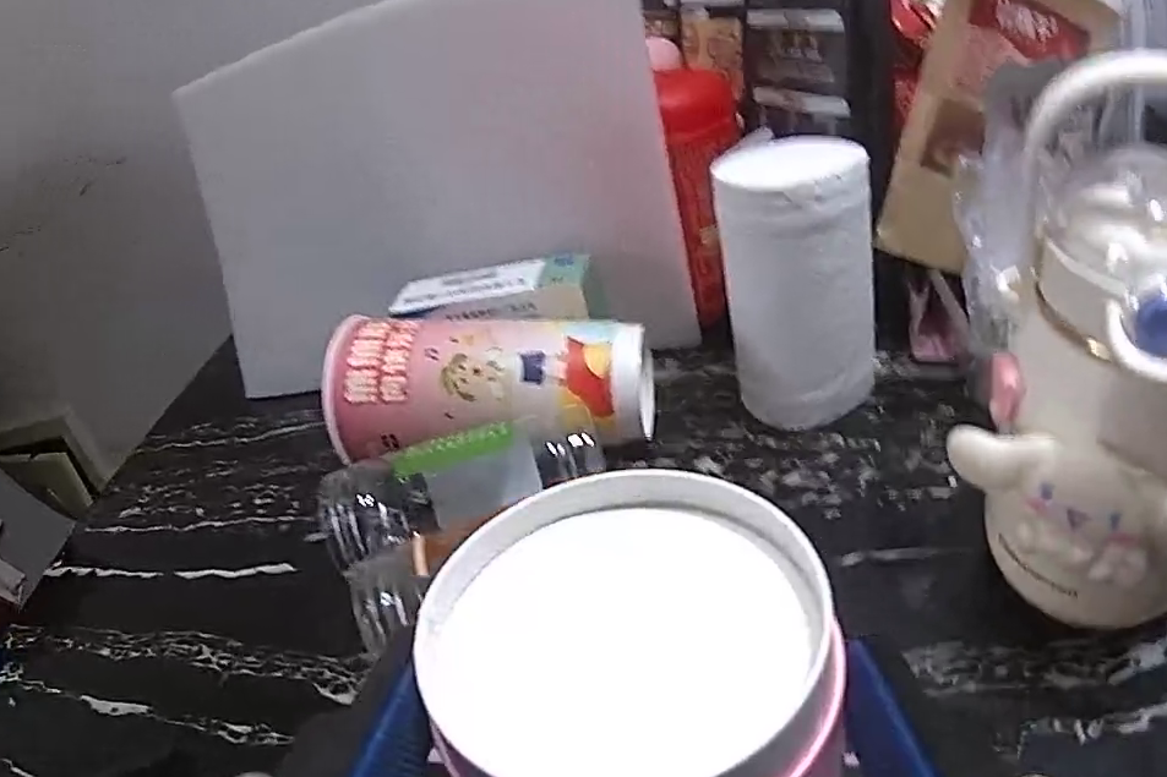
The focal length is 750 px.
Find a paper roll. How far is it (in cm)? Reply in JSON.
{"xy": [791, 206], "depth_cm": 31.4}
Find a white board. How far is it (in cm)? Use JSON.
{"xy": [478, 118], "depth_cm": 40.1}
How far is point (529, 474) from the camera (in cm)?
32.0
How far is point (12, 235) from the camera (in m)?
0.694
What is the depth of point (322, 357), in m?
0.508
